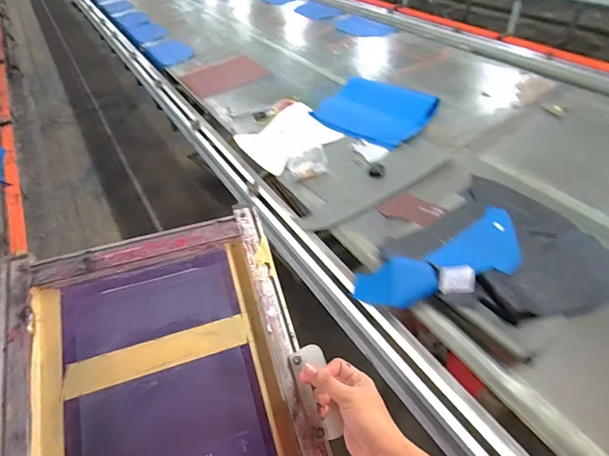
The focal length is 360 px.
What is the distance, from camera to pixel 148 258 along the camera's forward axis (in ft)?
1.903

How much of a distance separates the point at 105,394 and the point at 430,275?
0.642 meters

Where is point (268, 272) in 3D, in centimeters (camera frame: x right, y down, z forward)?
(-5.9, 7.1, 58.6)

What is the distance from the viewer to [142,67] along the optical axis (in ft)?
5.715

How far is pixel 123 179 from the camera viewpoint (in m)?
2.293

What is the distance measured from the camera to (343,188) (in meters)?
1.096

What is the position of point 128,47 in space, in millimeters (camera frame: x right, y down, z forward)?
(-965, -993, 1990)

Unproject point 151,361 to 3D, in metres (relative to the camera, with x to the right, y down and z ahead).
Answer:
(-0.224, 0.196, 0.530)

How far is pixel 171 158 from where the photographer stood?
7.806 feet

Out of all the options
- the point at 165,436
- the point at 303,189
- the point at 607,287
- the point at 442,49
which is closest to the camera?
the point at 165,436

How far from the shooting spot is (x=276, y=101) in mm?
1437

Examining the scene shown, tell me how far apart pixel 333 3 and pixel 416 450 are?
7.173ft

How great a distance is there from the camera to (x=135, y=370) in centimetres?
52.2

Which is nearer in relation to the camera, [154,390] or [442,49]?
[154,390]

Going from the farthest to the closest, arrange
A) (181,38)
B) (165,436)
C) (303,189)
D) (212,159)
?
(181,38)
(212,159)
(303,189)
(165,436)

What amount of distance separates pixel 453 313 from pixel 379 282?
6.73 inches

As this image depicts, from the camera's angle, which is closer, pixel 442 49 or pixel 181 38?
pixel 442 49

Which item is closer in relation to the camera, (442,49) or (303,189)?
(303,189)

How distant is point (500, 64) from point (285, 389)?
65.23 inches

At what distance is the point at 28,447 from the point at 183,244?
12.67 inches

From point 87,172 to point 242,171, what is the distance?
5.834 feet

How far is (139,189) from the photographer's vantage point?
2248 millimetres

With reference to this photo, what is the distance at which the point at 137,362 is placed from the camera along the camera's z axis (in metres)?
0.527
